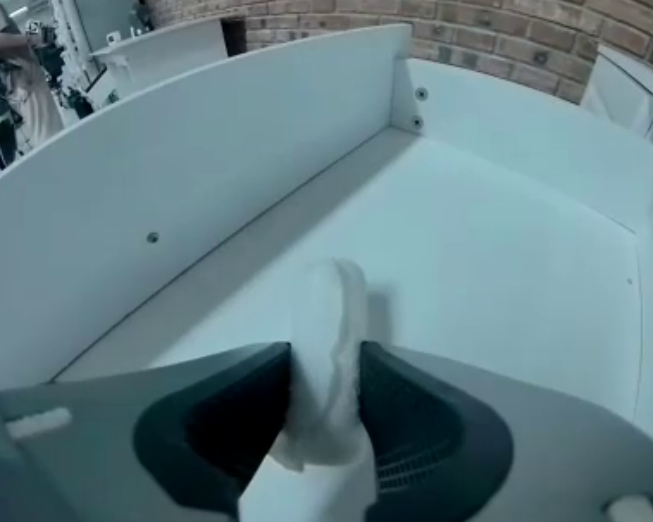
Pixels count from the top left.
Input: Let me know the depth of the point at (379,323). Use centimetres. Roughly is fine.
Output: Roughly 15 centimetres.
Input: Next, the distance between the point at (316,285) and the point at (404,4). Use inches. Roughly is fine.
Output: That's roughly 35 inches.
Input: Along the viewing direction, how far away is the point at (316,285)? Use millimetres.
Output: 112 millimetres.
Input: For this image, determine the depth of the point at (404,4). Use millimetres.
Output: 518 millimetres from the camera.
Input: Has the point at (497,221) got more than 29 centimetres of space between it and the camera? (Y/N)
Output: N
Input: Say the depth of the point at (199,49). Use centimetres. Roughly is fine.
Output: I'd estimate 87 centimetres.
